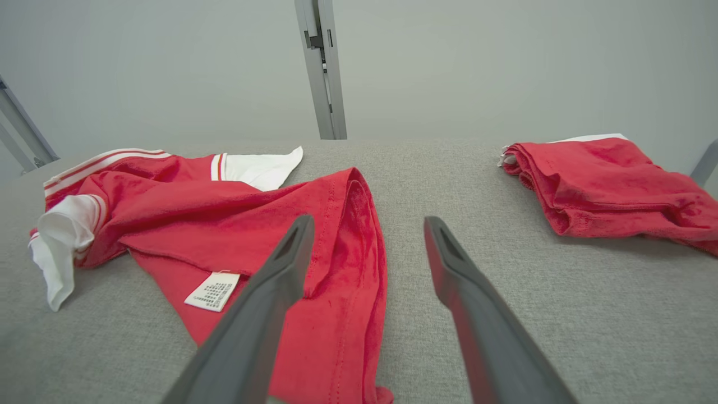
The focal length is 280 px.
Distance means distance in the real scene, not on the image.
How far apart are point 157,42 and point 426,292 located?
85.6cm

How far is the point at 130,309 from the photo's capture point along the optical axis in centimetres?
20.8

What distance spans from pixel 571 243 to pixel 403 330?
0.160 m

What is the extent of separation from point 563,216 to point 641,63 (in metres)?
0.648

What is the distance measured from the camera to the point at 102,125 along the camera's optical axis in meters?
0.830

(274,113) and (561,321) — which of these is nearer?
(561,321)

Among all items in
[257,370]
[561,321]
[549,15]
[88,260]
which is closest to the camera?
[257,370]

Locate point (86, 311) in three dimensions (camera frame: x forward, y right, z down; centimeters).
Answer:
(20.9, -21.5, 8.9)

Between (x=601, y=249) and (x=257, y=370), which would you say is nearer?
(x=257, y=370)

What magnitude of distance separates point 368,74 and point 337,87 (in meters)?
0.084

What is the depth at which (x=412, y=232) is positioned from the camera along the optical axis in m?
0.245

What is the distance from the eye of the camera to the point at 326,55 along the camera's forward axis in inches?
25.52

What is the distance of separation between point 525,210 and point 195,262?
0.290 metres

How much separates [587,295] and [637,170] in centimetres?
12.1

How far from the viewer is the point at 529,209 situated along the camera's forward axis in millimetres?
260

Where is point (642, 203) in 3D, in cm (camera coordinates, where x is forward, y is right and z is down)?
(20.0, 21.6, 0.2)

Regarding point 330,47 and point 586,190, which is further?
point 330,47

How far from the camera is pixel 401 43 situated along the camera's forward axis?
613 millimetres

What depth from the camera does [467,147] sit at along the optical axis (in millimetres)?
377

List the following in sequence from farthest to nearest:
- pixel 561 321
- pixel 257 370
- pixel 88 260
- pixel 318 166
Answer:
pixel 318 166 > pixel 88 260 > pixel 561 321 > pixel 257 370

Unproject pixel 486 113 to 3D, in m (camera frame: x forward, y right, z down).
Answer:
(0.676, 0.318, -0.214)

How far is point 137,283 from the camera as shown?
0.226 meters

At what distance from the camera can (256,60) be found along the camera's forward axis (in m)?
0.669
